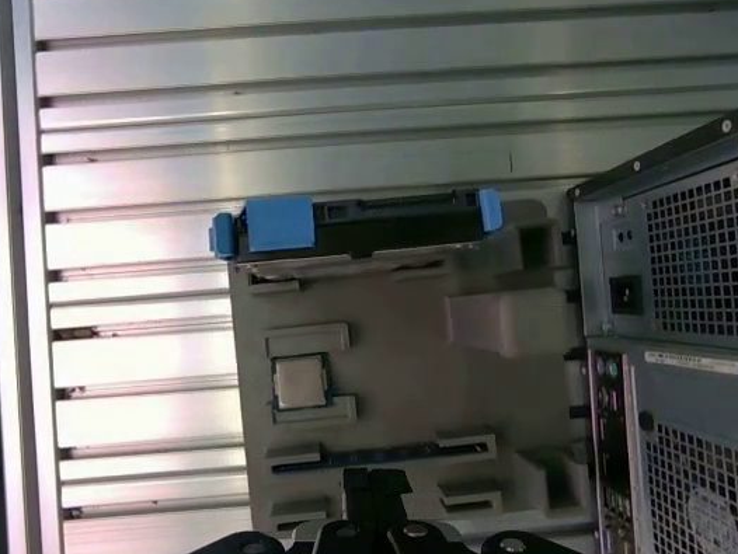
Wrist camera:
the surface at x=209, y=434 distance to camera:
36.6 centimeters
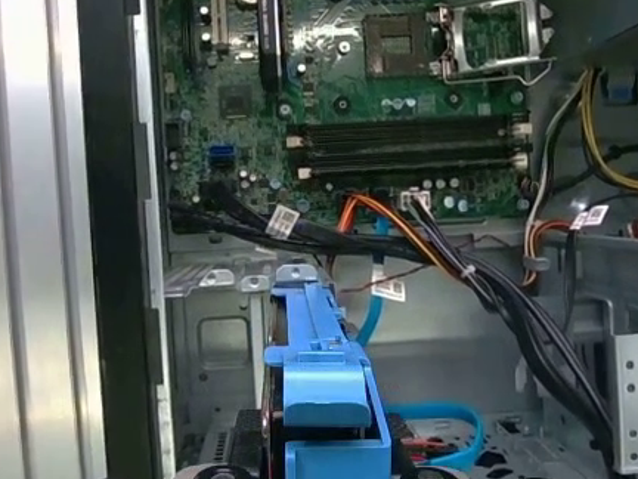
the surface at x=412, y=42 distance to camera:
38.9 centimeters
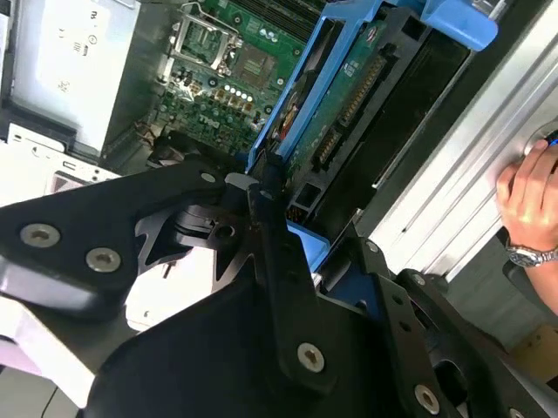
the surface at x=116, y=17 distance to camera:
25.4 centimeters
